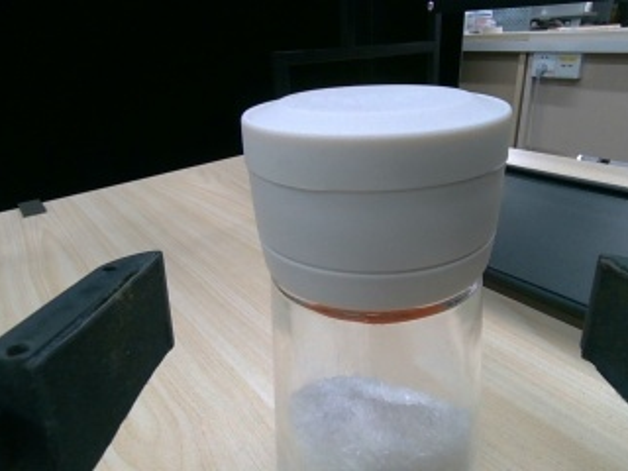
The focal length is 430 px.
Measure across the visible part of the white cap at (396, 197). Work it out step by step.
True size ~ 4.7 cm
Endpoints: (254, 197), (499, 197)
Apparent size = 499 - 254 = 245 px
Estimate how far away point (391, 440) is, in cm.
9.3
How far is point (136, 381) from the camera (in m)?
0.079
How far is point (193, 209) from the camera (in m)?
0.432
